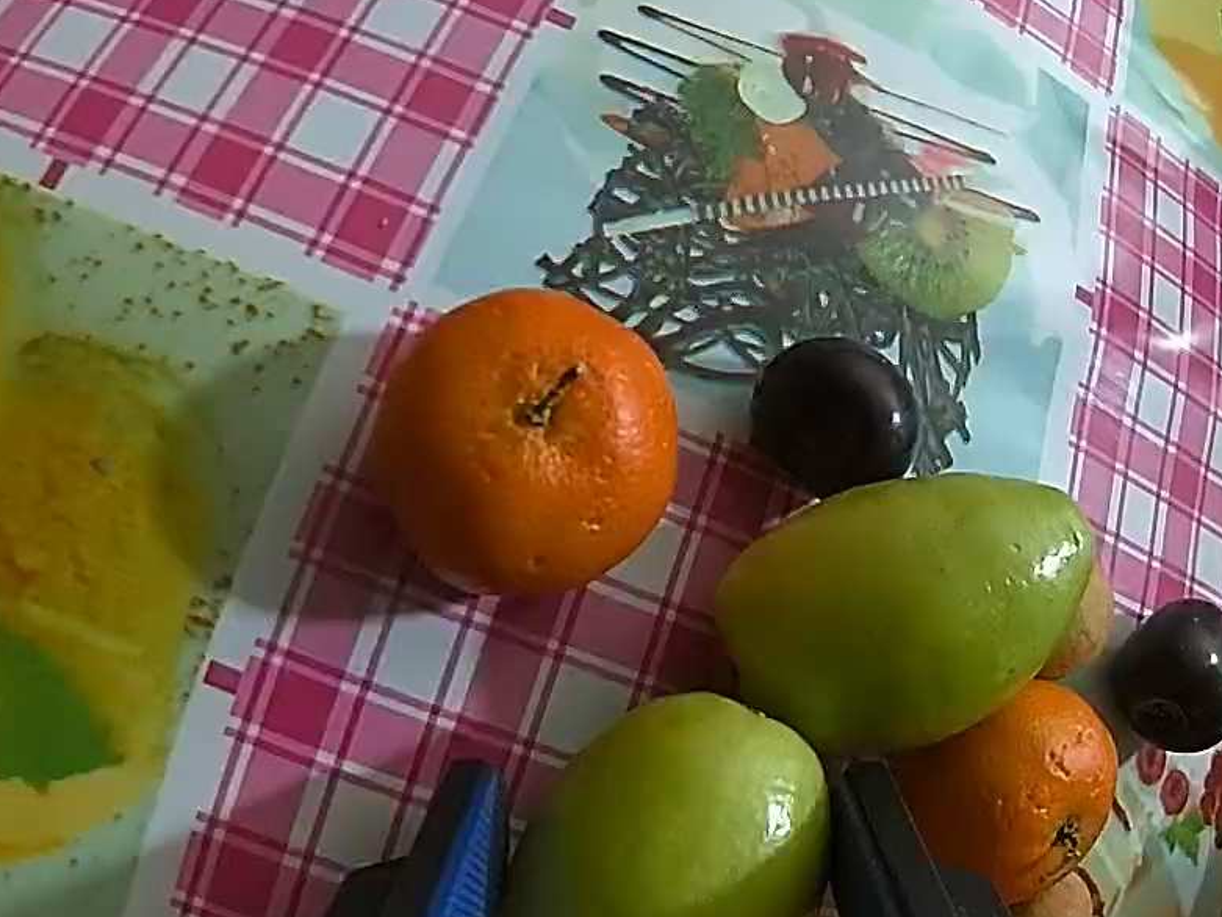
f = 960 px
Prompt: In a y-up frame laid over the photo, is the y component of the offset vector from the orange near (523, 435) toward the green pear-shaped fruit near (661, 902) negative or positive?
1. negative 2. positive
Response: 1. negative

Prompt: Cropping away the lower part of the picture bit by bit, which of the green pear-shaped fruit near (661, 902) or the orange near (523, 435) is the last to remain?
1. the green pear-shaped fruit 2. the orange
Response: 2. the orange

